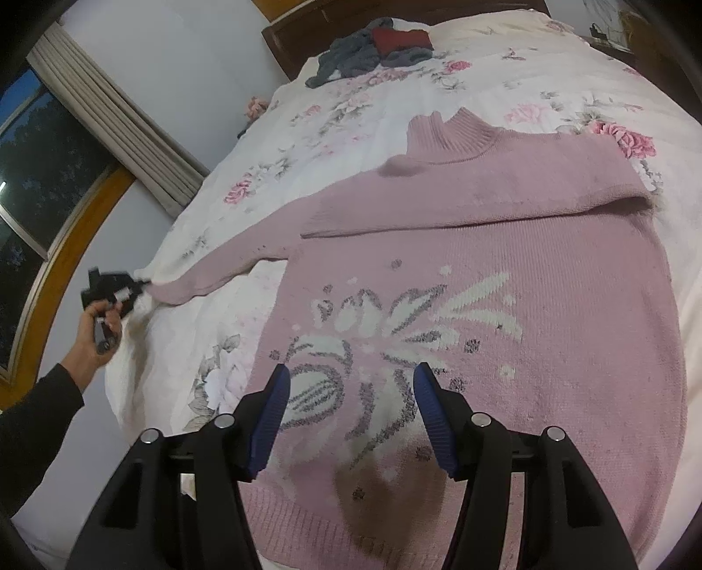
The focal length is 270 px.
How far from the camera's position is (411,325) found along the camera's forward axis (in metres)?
0.225

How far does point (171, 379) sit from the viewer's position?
1.161ft

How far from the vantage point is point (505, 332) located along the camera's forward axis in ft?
0.581

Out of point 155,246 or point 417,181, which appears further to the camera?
point 155,246

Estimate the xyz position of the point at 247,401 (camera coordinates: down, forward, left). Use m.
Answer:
(0.038, 0.090, 0.039)

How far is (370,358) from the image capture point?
0.757 ft

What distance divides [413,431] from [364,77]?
1084 mm

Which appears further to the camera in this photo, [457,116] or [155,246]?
[155,246]

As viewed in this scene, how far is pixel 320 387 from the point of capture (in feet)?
0.791

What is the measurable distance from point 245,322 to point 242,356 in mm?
49

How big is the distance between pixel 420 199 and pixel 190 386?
39.8 centimetres

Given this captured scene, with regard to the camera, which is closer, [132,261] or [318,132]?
[318,132]

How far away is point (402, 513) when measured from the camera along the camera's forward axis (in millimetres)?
145

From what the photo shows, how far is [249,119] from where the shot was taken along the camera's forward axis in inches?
60.83

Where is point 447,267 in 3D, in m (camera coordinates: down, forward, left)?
(-0.030, 0.240, -0.091)

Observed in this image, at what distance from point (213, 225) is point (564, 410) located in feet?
2.315

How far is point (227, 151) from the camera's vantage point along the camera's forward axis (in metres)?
1.526
